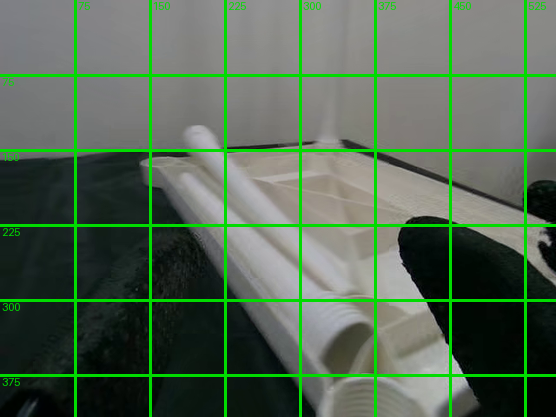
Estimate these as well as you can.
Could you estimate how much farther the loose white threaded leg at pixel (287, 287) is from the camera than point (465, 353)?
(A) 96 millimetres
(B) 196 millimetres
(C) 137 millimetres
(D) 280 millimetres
B

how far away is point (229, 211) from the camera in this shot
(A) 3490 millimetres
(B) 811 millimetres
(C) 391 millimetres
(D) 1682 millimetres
C

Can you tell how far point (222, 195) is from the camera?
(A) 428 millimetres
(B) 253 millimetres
A

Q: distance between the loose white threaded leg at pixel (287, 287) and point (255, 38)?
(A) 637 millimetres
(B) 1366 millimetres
A

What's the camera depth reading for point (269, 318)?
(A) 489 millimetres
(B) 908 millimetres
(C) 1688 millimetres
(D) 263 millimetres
D

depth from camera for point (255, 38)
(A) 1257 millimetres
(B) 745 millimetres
B

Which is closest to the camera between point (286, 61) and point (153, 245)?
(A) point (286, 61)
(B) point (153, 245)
B

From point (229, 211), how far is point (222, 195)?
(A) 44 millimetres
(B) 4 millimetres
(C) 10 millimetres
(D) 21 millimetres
A

